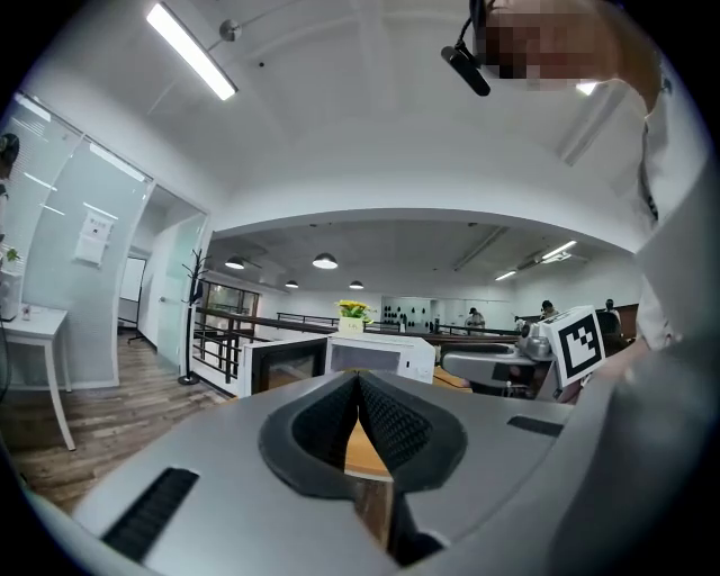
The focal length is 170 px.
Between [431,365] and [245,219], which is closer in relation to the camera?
[431,365]

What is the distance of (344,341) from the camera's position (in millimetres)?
647

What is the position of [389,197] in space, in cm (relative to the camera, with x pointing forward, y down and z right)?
(153.5, -91.1, 30.4)

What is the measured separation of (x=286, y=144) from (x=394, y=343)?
3146 mm

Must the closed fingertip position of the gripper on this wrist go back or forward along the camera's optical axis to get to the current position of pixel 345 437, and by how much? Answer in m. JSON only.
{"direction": "back", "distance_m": 0.024}

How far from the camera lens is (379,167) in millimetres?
1625

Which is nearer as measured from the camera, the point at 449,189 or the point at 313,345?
the point at 313,345

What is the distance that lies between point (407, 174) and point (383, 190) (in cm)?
33.4

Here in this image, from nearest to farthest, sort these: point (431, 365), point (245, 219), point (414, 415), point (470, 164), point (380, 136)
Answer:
point (414, 415) < point (431, 365) < point (470, 164) < point (380, 136) < point (245, 219)

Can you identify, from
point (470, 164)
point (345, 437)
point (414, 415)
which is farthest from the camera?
point (470, 164)

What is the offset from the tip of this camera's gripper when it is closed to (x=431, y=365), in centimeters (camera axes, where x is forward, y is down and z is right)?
(45.6, 22.3, 25.8)

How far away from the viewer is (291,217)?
1780 millimetres

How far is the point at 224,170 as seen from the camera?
6.208 ft

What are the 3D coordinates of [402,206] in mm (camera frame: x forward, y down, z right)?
(1491, -794, 411)

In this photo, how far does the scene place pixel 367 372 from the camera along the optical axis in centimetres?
10.4

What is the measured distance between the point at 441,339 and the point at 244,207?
2840 millimetres

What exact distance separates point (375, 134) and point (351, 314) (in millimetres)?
2268

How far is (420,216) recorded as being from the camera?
156.3 cm

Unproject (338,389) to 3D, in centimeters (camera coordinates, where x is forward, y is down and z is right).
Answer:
(8.6, 5.5, -1.1)

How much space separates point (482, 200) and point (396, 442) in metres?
1.995

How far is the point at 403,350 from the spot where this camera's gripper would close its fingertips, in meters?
0.540

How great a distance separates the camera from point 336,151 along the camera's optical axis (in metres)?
1.799

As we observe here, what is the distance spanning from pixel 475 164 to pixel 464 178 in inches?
11.80

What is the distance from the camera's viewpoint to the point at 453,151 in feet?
4.839

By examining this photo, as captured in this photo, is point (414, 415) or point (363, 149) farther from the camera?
point (363, 149)

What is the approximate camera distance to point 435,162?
1.501m

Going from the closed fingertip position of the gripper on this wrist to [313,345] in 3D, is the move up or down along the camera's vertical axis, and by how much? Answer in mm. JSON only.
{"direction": "down", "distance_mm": 147}
